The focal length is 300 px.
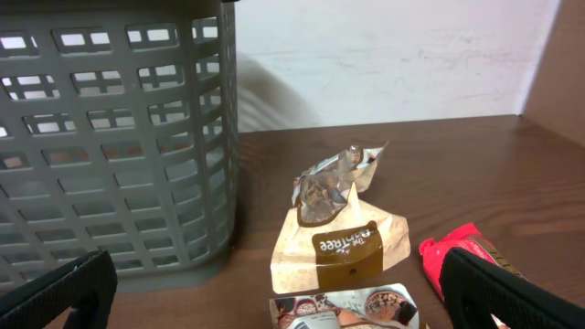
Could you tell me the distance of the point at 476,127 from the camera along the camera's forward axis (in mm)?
596

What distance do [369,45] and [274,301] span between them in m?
0.48

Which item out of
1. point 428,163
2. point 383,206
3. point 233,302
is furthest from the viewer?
point 428,163

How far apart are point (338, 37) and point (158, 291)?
19.26 inches

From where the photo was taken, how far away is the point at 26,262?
0.23m

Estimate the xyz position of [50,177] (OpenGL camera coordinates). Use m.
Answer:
(-0.156, -0.010, -0.191)

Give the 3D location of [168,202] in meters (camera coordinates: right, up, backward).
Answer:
(-0.089, -0.029, -0.218)

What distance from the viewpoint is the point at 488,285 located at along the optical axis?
0.239 feet

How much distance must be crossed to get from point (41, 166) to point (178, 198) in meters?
0.09

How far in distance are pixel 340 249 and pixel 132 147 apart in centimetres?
20.3

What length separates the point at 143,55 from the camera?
0.16 metres

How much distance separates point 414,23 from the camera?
540mm

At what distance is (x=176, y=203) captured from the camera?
22.2 centimetres

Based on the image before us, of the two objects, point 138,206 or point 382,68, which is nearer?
point 138,206

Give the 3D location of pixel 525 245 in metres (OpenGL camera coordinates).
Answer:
(0.259, -0.091, -0.324)

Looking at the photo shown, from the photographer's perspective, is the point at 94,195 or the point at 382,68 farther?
the point at 382,68

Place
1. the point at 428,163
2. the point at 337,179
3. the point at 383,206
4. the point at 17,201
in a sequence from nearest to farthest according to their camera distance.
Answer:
the point at 17,201 < the point at 337,179 < the point at 383,206 < the point at 428,163

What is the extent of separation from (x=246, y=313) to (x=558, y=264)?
0.32 metres

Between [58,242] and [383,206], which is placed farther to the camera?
[383,206]

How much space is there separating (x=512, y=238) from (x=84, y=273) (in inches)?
15.90

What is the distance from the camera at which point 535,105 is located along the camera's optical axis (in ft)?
1.99

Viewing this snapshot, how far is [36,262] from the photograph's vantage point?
232 millimetres

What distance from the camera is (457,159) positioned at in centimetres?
49.1
